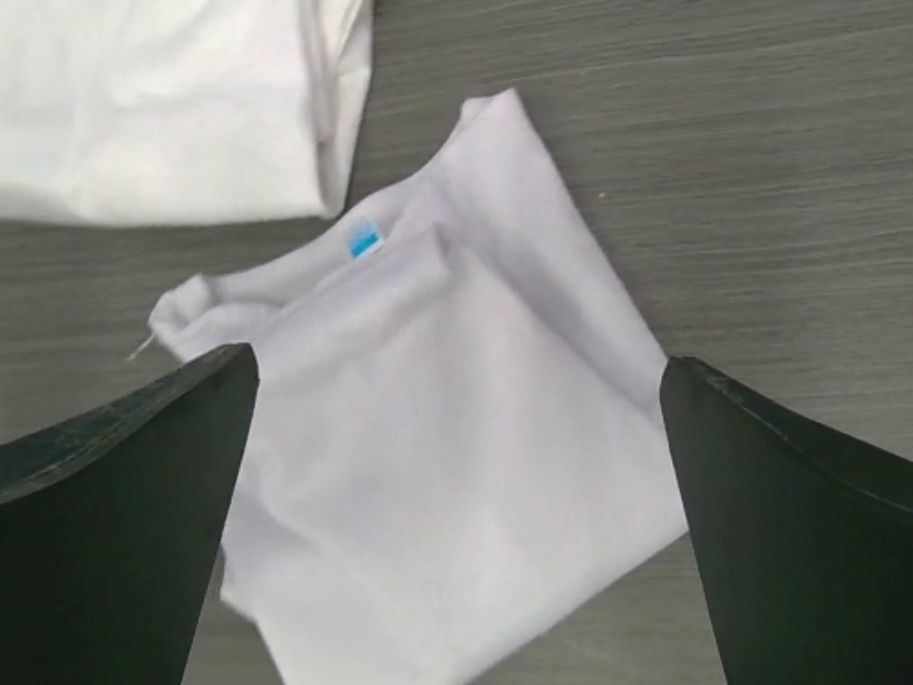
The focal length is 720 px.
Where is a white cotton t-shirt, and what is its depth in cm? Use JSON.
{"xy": [458, 470], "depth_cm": 28.5}
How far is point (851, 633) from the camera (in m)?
0.08
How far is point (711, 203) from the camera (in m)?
0.33
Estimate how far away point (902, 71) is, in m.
0.32
